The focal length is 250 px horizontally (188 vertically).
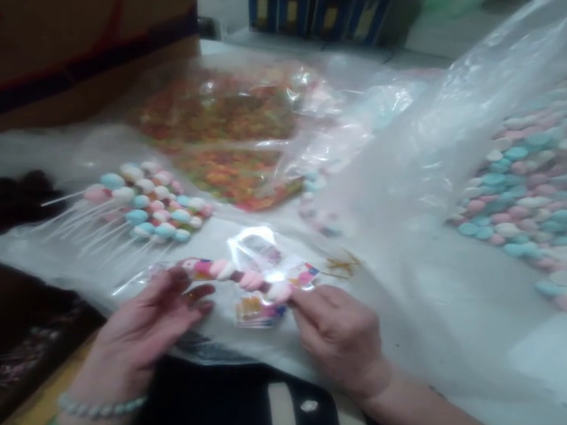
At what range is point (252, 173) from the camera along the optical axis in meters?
0.469

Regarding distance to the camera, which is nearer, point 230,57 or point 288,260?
point 288,260

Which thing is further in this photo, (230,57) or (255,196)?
(230,57)

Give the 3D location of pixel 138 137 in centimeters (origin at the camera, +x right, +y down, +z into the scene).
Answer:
(-30.1, -20.5, 49.3)

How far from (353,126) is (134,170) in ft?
1.259

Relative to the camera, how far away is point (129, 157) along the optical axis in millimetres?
445

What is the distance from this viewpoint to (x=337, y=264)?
0.388 metres

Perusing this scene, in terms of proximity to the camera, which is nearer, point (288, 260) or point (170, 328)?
point (170, 328)

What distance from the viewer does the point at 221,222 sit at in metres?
0.425

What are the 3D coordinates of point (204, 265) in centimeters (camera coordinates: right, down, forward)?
(-8.8, 7.8, 26.6)

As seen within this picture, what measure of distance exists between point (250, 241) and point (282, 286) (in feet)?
0.466

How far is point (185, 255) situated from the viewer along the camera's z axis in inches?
14.90

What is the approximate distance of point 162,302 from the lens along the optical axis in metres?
0.267

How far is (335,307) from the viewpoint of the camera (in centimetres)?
24.7

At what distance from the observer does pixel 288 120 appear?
1.850ft

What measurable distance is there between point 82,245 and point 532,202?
70.5 centimetres

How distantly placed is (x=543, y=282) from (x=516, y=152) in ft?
0.871

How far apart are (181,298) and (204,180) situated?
10.74 inches

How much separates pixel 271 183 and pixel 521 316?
43.9 centimetres

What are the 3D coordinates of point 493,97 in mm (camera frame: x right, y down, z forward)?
(156, -114, 204)

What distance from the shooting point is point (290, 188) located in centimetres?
45.4

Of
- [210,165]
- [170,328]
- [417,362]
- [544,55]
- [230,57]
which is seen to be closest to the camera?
[544,55]

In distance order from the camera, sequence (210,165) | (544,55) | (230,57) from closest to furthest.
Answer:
(544,55) < (210,165) < (230,57)
